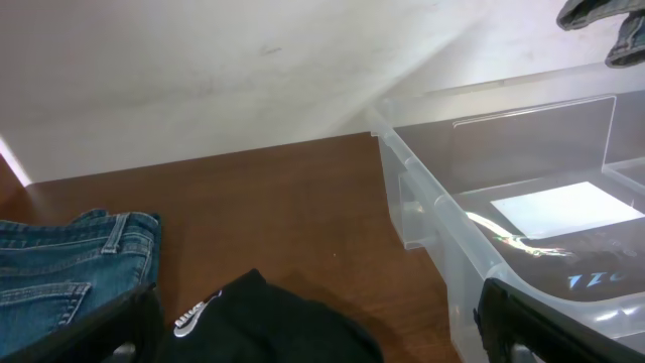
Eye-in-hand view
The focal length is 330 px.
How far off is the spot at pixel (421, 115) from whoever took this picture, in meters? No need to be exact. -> 0.35 m
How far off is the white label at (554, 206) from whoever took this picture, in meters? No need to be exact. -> 0.36 m
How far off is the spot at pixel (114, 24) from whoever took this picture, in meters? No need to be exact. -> 0.53 m
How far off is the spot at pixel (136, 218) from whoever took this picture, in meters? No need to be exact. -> 0.38 m
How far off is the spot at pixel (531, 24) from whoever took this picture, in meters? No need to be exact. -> 0.56 m
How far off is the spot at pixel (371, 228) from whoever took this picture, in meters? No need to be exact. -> 0.38 m
